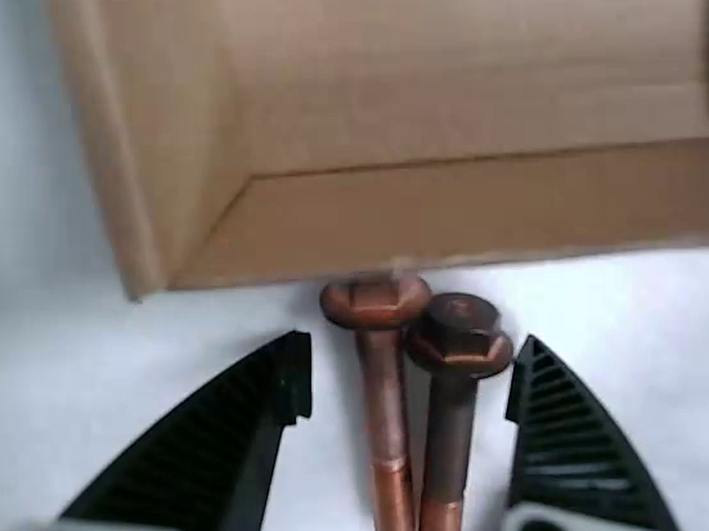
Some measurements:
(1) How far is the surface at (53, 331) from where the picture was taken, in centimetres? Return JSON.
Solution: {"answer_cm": 13.1}
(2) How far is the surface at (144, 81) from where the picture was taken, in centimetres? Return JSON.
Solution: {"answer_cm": 6.8}
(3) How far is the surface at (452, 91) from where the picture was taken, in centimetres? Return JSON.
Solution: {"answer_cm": 11.0}
